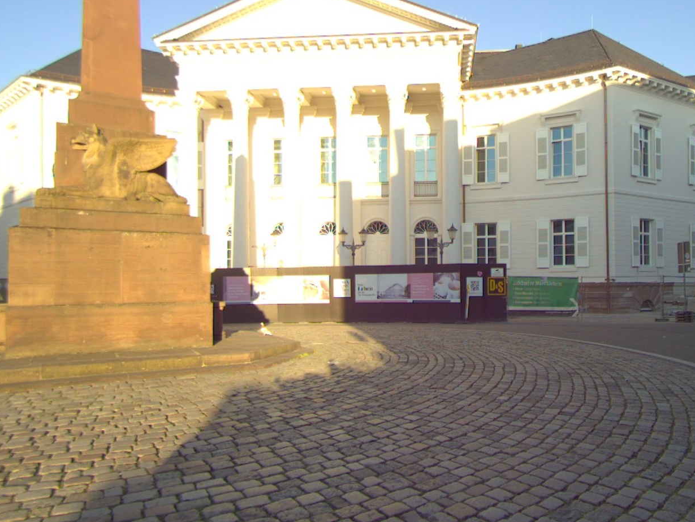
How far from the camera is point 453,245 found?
98.0 feet

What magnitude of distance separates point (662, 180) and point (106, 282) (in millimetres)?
32673

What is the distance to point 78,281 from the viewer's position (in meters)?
8.93

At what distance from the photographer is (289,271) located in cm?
2664

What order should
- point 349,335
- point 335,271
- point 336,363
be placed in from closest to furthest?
1. point 336,363
2. point 349,335
3. point 335,271

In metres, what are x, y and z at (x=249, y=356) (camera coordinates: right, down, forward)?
(-1.50, 1.42, 8.77)

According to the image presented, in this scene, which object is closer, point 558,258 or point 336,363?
point 336,363

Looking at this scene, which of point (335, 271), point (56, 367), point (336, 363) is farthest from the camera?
point (335, 271)

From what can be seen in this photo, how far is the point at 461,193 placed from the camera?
3419 centimetres

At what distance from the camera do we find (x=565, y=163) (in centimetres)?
3172

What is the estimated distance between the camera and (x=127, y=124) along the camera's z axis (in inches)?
405

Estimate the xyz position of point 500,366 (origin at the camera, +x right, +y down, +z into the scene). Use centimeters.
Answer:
(243, 161, 864)

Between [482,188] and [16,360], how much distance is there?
29.5 metres

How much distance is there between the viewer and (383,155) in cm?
3465

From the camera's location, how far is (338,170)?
102 ft

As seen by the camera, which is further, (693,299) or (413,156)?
(413,156)

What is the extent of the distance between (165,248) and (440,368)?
486cm

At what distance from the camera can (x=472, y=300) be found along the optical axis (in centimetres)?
2423

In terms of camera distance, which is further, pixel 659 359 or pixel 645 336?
pixel 645 336

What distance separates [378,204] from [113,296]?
85.8ft

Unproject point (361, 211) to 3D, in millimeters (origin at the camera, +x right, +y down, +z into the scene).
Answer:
(877, -2946, 34496)

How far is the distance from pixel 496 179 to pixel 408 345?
24556 millimetres

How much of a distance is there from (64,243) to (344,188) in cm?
2289
